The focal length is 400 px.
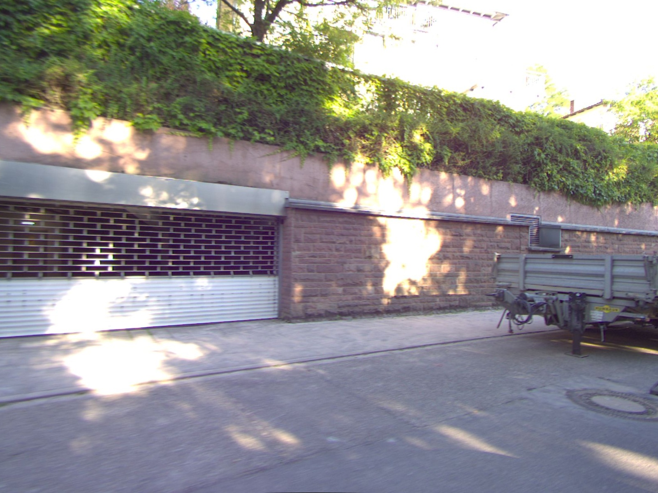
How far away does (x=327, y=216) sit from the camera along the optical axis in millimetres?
8649

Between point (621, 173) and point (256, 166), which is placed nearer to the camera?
point (256, 166)

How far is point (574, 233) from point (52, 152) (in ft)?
46.5

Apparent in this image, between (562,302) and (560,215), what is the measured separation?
8.73 metres

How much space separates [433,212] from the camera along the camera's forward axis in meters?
11.1

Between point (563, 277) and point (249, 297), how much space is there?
5.65 metres

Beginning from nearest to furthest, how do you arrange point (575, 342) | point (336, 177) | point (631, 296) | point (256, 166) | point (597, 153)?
point (631, 296)
point (575, 342)
point (256, 166)
point (336, 177)
point (597, 153)

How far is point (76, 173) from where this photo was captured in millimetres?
6384

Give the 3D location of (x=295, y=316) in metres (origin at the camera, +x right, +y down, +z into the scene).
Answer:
(-0.68, 1.37, 8.21)

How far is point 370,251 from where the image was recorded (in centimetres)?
922

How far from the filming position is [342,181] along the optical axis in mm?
9576

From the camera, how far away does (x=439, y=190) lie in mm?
11201

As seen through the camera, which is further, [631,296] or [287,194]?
[287,194]

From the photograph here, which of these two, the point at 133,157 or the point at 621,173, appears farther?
the point at 621,173

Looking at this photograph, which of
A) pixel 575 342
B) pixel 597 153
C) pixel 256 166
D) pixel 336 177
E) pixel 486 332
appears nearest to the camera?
pixel 575 342

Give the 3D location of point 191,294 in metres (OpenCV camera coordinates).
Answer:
(-2.62, 0.89, 7.63)

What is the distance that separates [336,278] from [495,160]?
281 inches

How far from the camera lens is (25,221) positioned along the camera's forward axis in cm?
1213

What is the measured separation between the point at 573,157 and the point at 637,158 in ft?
14.0

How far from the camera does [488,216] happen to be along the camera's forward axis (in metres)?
12.1

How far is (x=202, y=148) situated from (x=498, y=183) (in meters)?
8.83

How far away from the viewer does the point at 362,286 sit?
29.9ft

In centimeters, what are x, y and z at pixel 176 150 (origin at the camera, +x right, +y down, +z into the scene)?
(-289, -175, 758)
